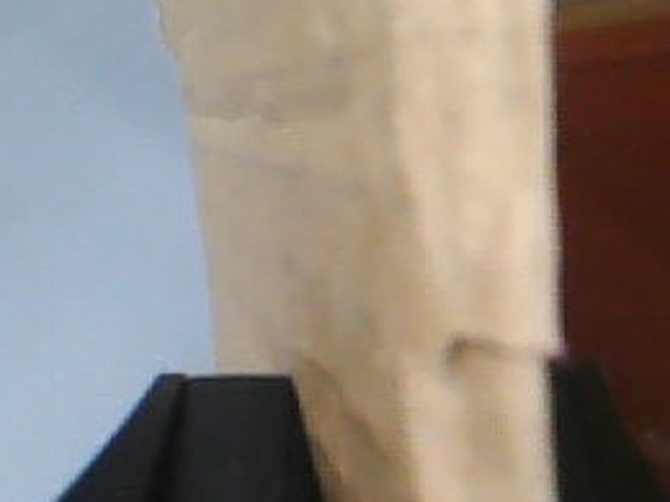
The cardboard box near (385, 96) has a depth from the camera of 8.2cm.
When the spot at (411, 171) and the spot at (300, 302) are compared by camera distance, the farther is the spot at (300, 302).
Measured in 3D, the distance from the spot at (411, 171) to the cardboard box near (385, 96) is 0.6cm.
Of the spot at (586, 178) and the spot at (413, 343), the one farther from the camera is the spot at (586, 178).
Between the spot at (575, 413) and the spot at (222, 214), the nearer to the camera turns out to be the spot at (575, 413).
